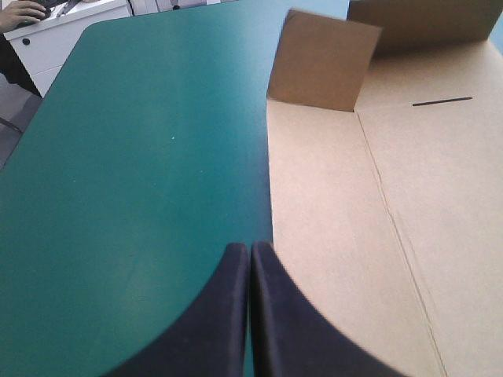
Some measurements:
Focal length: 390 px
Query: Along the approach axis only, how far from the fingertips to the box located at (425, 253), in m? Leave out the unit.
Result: 0.146
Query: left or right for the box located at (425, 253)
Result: right
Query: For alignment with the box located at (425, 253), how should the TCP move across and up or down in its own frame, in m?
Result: right 0.130; down 0.088
